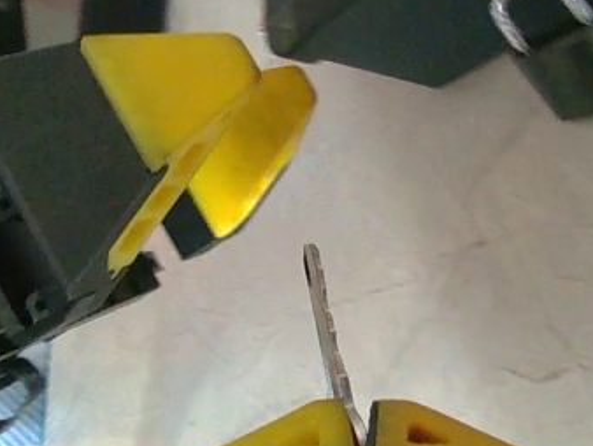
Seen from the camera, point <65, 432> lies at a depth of 0.689 metres.
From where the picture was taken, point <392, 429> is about 0.082 metres away.
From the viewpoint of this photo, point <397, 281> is 0.286 metres away.
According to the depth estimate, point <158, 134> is 0.158 metres from the camera.
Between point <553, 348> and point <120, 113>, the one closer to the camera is point <120, 113>.
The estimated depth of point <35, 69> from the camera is 0.160 metres.
